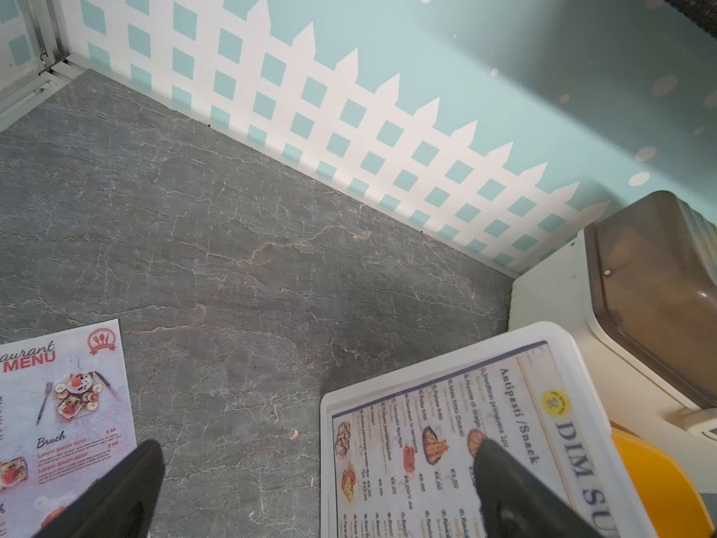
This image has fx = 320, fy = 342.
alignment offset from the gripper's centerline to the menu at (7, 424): 22.4 cm to the left / 10.7 cm down
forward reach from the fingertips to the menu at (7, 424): 10.1 cm
